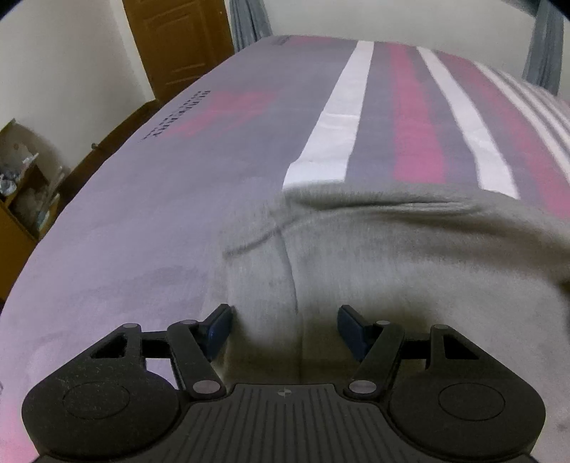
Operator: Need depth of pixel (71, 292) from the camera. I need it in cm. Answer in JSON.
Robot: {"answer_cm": 20.6}
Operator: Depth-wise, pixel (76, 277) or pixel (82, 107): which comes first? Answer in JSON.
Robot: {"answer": "pixel (76, 277)"}
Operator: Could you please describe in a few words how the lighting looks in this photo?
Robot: Soft and fairly even
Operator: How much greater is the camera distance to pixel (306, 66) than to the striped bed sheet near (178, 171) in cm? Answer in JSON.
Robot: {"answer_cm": 20.2}
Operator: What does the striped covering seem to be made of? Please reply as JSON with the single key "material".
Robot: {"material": "fabric"}
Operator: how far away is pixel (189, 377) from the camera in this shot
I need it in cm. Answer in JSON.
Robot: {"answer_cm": 6.3}
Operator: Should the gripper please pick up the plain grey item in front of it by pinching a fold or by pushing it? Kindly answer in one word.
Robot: Pinching
